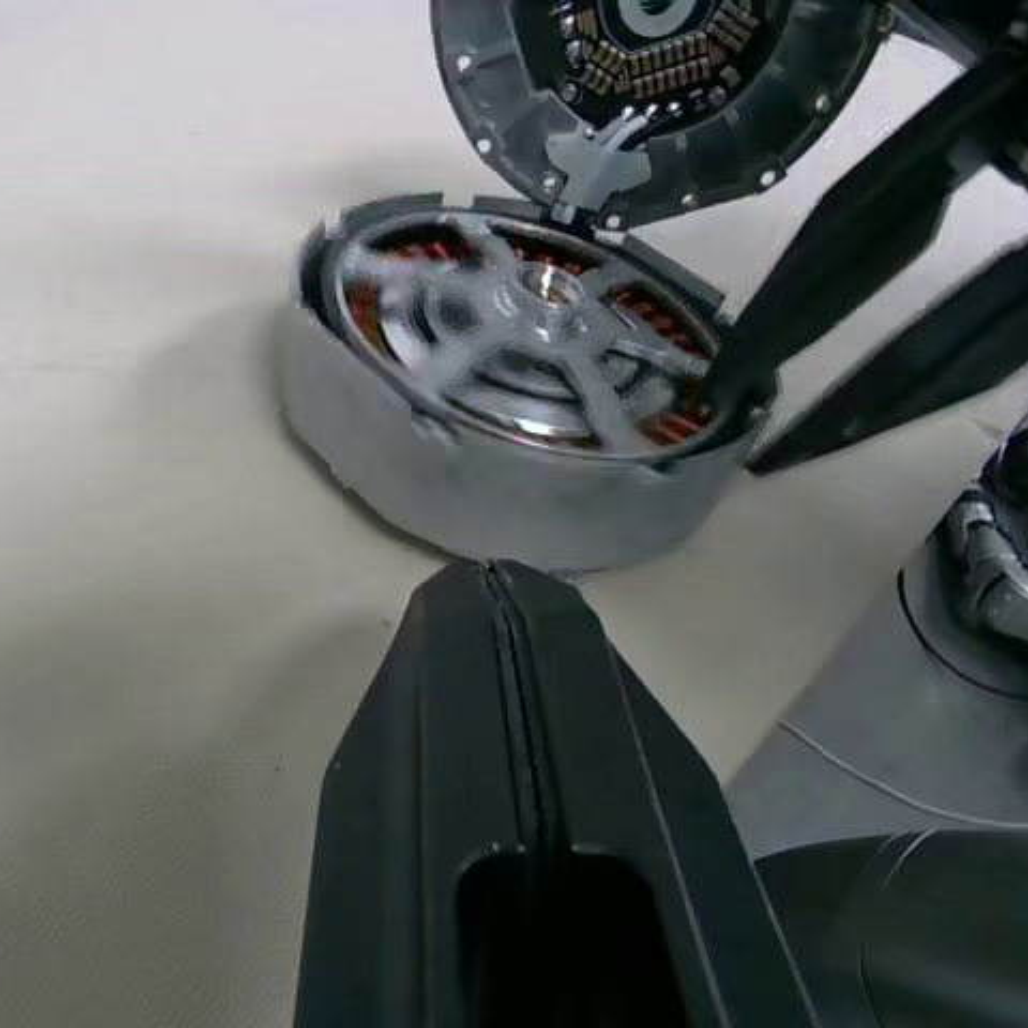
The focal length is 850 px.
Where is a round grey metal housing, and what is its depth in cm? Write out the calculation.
Location: (493, 369)
Opposite edges: (289, 313), (741, 461)
Size in pixels = sqrt((741 - 289)**2 + (461 - 313)**2) = 476 px
Real size ~ 8.8 cm
Depth = focal length * real size / size in pixels = 850 * 8.8 / 476 = 15.7 cm
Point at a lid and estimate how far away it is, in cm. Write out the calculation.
Location: (628, 112)
Opposite edges: (457, 114), (836, 114)
Size in pixels = 836 - 457 = 379 px
Real size ~ 7.3 cm
Depth = focal length * real size / size in pixels = 850 * 7.3 / 379 = 16.4 cm
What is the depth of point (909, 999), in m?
0.283
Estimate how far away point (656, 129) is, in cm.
16.5
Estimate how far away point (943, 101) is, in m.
0.134
